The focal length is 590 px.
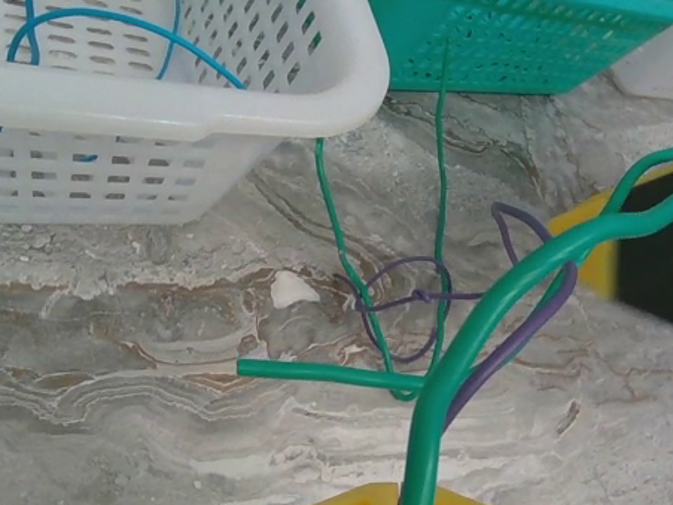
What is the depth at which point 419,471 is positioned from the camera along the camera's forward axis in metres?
0.062

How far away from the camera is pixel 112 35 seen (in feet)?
0.947

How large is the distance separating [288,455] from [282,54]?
0.480ft

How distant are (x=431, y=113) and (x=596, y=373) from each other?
18.2cm

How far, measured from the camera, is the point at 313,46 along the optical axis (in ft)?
0.671

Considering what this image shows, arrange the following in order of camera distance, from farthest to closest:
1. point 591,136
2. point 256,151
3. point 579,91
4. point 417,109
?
point 579,91 > point 591,136 > point 417,109 > point 256,151

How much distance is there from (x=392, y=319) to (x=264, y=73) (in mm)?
117

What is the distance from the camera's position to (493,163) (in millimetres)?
360

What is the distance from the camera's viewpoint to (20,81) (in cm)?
13.1

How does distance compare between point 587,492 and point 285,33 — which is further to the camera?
point 587,492

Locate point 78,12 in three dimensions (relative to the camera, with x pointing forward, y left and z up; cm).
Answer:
(27.8, 11.4, 10.6)

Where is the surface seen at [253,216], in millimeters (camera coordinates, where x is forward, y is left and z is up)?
(270, 37, 16)

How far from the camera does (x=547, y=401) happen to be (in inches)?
10.75

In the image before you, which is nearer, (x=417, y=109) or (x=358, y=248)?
(x=358, y=248)

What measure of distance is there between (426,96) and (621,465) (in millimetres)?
242

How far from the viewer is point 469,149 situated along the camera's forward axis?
0.358 m

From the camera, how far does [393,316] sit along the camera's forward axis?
0.268 metres
